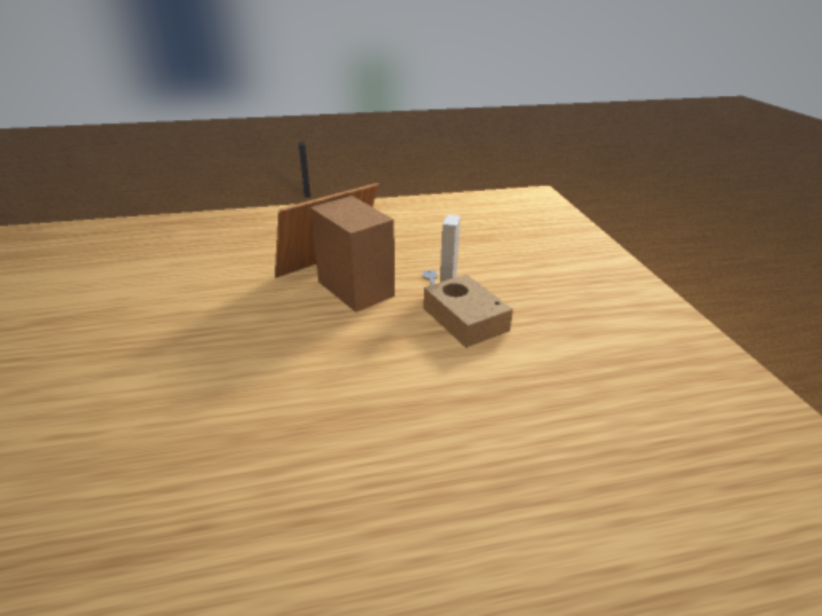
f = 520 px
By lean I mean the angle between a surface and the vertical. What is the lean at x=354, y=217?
90°
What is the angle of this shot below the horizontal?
34°
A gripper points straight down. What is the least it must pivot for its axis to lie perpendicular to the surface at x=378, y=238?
90°
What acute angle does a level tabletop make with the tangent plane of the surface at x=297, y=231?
68°
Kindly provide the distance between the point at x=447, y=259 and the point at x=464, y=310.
8.5 cm
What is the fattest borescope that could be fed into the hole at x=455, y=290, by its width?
3.1 cm
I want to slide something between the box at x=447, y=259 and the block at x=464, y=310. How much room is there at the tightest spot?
0.7 cm
